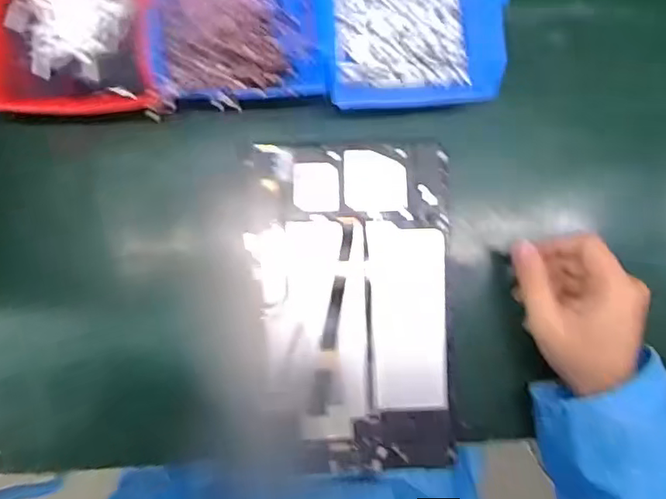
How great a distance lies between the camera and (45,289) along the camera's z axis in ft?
1.457

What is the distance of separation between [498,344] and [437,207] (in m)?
0.141

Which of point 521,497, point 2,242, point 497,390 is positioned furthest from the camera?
point 521,497

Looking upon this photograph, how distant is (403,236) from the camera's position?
44.5 centimetres

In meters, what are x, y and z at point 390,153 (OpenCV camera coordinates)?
(0.044, -0.073, 0.446)

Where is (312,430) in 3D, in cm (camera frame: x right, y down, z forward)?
(-1.5, 13.4, 43.4)

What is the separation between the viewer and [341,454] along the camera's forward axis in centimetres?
43.2

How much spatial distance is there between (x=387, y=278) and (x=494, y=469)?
1.065 ft

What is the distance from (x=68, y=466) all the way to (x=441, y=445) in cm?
28.8

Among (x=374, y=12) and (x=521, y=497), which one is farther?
(x=521, y=497)

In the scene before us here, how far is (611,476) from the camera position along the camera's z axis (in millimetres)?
418

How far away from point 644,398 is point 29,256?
0.455 meters

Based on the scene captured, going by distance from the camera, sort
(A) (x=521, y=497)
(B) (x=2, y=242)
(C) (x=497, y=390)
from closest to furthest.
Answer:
(B) (x=2, y=242)
(C) (x=497, y=390)
(A) (x=521, y=497)

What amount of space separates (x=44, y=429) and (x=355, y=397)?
0.240 metres

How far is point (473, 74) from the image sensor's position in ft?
1.515

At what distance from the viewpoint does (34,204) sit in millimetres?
434

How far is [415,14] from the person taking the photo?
1.526ft

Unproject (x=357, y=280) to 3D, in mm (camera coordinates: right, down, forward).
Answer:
(18, 23, 439)

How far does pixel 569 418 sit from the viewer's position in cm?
42.3

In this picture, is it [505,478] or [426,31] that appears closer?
[426,31]

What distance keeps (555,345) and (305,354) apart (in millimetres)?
182

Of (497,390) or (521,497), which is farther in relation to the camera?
(521,497)

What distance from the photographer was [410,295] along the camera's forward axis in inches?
17.50
